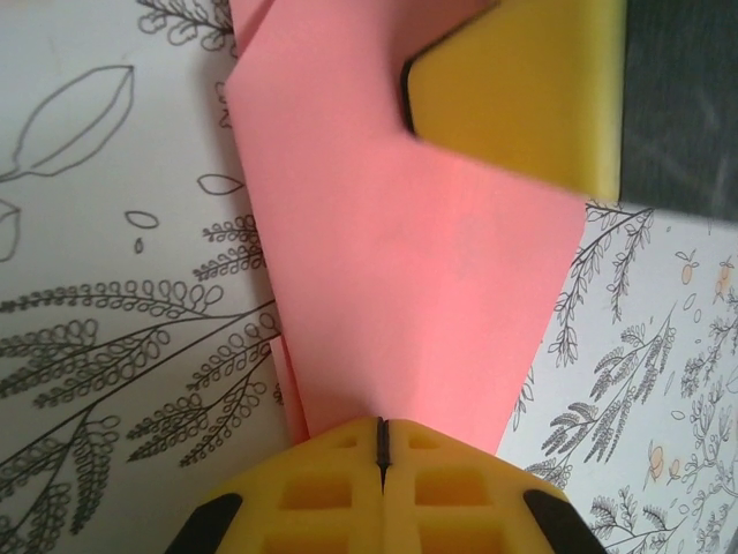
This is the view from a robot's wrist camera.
Prompt: How close are the fingertips to the pink paper seen at 419,260, distance-wise? (Unit: cm) Tell me briefly.
Response: About 3.9 centimeters.

